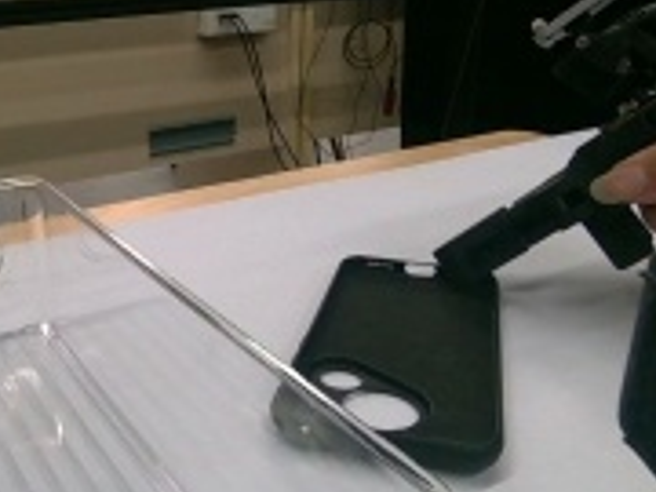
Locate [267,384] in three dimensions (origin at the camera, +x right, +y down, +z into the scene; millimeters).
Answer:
(-16, 35, 202)

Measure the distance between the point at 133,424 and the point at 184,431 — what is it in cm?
4.5

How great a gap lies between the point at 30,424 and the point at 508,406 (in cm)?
18.5

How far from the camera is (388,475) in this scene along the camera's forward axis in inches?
6.61

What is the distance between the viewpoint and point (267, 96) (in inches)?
68.77

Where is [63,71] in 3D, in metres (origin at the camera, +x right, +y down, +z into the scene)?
(-0.509, -0.339, 1.457)

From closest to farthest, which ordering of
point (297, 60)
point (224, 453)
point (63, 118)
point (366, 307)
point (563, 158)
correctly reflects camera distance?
point (224, 453) → point (366, 307) → point (563, 158) → point (63, 118) → point (297, 60)

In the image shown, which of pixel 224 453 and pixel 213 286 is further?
pixel 213 286

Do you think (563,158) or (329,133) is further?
(329,133)

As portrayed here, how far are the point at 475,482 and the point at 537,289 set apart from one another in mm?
169

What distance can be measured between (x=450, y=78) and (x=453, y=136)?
0.113 meters

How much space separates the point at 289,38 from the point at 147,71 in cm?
33.7

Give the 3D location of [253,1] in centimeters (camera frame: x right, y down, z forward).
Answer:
(-12.7, -40.3, 130.3)

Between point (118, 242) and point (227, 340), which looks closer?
point (227, 340)

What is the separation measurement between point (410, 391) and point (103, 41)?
4.359ft

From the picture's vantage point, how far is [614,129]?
363 millimetres

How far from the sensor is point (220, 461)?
0.772ft

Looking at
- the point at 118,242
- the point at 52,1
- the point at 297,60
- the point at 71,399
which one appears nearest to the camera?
the point at 118,242

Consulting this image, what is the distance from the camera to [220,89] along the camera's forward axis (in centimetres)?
167.7

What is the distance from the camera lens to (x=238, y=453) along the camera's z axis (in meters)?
0.223

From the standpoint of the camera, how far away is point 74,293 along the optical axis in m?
0.316

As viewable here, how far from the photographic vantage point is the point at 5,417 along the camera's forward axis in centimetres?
28.8

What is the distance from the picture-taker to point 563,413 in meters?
0.327
